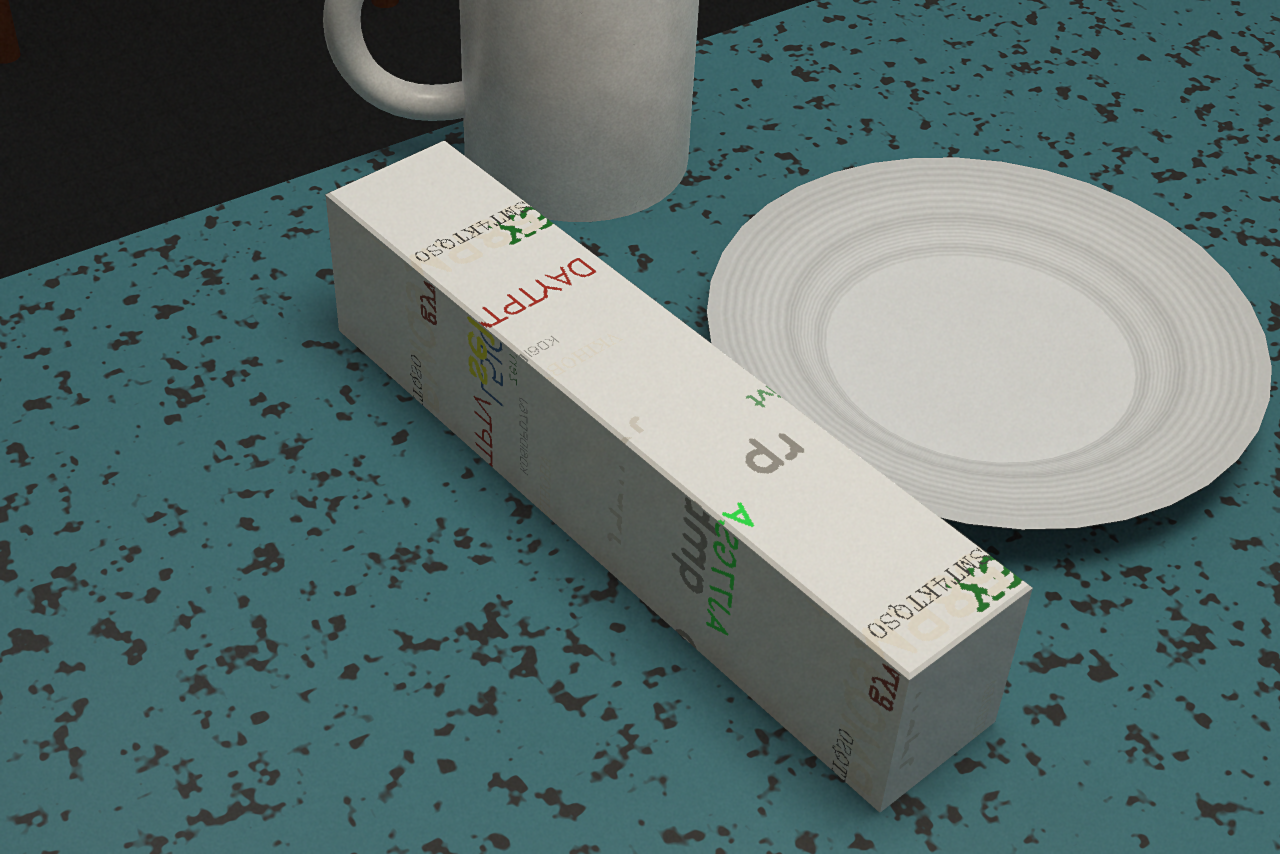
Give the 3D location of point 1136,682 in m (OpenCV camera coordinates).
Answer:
(0.109, 0.056, 0.410)

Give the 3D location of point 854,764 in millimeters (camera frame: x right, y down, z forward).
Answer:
(44, 69, 381)

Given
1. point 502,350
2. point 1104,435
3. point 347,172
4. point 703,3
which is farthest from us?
point 703,3

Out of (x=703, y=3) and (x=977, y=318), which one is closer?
(x=977, y=318)

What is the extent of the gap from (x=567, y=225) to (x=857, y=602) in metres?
0.190

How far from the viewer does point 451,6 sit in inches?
75.84

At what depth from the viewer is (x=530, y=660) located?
0.408 metres

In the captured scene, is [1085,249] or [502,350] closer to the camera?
[502,350]

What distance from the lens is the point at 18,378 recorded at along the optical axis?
0.466 metres

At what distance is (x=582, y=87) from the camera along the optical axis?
48.8 cm

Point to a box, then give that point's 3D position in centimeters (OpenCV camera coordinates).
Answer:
(680, 472), at (0.8, 0.9, 38.7)

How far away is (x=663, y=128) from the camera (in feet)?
1.673

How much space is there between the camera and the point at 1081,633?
41.9 cm

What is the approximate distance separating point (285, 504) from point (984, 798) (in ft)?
0.569

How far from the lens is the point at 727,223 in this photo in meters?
0.521

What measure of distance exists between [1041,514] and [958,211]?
4.61 inches

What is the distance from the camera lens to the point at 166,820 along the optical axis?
0.375 m

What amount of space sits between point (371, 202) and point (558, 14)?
7.2 centimetres
